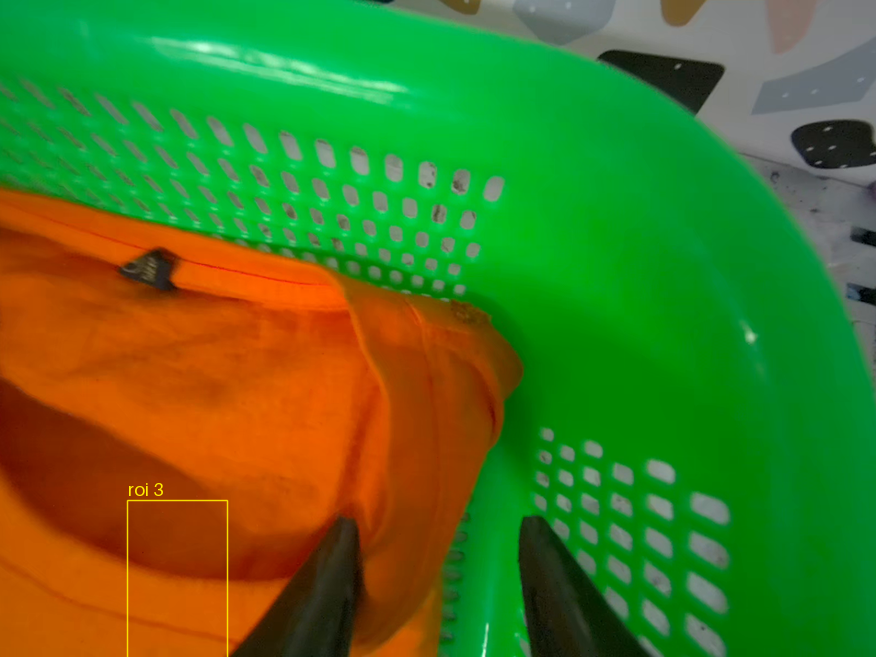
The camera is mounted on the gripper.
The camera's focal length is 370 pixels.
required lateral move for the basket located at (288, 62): Left
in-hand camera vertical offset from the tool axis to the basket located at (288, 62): Up: 9.8 cm
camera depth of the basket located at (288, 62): 6.9 cm
